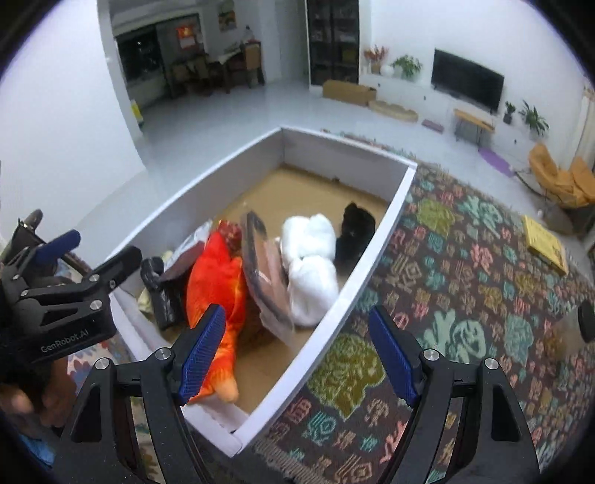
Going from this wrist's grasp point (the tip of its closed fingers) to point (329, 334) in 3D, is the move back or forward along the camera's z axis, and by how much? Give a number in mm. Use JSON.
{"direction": "forward", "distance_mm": 61}

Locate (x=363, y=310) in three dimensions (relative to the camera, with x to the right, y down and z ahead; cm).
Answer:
(9.7, 8.9, 30.1)

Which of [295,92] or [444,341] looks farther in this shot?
[295,92]

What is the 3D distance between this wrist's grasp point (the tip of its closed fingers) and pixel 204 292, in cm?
13.9

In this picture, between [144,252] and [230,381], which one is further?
[144,252]

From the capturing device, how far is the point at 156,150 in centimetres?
190.7

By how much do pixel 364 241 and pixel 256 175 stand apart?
0.900ft

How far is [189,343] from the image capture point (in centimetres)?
7.7

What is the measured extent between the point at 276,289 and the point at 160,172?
6.040 feet

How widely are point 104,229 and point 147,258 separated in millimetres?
1420

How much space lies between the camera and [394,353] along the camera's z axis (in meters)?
0.076

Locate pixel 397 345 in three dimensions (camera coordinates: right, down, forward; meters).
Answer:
(0.040, 0.038, 0.076)

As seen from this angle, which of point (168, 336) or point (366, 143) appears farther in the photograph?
point (366, 143)

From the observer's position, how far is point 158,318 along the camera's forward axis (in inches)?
10.42

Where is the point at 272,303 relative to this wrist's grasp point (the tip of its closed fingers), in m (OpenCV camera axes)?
(-0.022, 0.019, 0.089)

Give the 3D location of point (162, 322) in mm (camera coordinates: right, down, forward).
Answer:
(-178, 102, 261)

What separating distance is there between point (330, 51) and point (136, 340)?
3486 mm

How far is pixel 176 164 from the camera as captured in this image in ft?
5.366

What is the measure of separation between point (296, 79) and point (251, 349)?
427.5 cm

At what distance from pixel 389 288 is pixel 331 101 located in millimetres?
2865

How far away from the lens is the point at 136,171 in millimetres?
1552

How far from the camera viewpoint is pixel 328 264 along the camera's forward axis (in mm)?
282

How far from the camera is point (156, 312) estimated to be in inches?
10.55

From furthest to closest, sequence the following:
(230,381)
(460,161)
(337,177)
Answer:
1. (460,161)
2. (337,177)
3. (230,381)

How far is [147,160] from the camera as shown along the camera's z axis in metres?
1.773

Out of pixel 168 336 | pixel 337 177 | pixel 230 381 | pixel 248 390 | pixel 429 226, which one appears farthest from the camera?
pixel 337 177

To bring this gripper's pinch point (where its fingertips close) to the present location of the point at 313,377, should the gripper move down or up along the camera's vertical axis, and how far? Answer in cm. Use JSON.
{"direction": "down", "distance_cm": 12.4}
